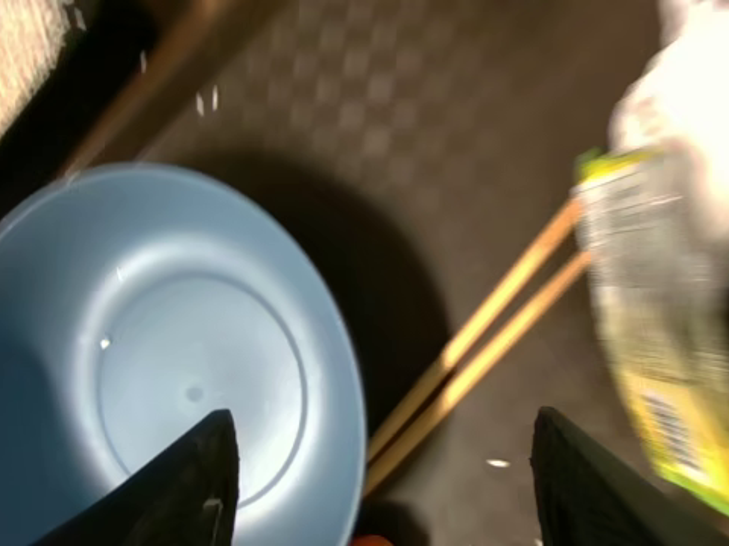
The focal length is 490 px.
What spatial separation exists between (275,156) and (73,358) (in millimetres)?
148

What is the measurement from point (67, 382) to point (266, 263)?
4.96 inches

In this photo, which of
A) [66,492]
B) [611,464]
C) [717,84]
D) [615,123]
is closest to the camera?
[611,464]

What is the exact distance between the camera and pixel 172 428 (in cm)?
24.8

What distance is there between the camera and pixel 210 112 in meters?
0.252

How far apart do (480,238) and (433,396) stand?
0.072 m

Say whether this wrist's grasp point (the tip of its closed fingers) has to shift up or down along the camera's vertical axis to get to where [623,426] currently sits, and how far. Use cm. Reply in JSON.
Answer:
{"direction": "down", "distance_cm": 2.8}

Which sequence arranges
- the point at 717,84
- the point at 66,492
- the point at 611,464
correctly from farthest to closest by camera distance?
the point at 66,492
the point at 717,84
the point at 611,464

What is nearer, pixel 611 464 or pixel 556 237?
pixel 611 464

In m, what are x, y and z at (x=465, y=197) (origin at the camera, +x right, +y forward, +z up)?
(0.045, 0.214, 0.033)

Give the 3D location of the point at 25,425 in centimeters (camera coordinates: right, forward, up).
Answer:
(-16.0, 24.0, -7.2)

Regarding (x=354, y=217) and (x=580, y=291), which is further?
(x=354, y=217)

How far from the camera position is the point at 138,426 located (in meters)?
0.253

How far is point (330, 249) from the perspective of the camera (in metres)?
0.231

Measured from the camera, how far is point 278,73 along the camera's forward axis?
0.242m

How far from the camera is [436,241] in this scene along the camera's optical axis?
0.217 meters

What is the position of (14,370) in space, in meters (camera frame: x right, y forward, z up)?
(-0.165, 0.241, -0.046)

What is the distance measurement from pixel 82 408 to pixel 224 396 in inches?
3.13

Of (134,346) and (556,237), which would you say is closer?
(556,237)

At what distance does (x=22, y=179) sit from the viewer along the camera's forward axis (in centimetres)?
26.4

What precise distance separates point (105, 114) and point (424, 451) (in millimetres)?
238

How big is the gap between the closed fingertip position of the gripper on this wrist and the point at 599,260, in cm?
12.4

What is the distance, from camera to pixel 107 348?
26.0 centimetres

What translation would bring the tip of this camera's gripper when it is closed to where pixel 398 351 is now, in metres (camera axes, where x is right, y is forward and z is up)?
(0.010, 0.125, -0.001)

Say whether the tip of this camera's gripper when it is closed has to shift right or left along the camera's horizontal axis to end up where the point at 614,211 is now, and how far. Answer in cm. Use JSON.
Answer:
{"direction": "right", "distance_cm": 8.4}

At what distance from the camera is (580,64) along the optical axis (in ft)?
0.666

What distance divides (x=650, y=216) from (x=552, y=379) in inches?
3.06
